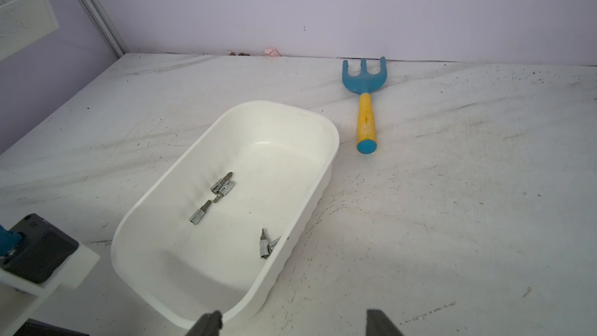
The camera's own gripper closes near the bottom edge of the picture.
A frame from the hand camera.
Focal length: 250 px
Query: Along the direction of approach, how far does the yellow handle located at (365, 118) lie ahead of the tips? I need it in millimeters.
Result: 283 mm
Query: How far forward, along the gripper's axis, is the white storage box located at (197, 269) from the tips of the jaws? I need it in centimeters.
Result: 14.4 cm
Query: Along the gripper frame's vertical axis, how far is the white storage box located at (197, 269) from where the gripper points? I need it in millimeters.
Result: 114 mm down
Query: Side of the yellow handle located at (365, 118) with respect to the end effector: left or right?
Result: right
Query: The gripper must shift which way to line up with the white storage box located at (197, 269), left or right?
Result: left
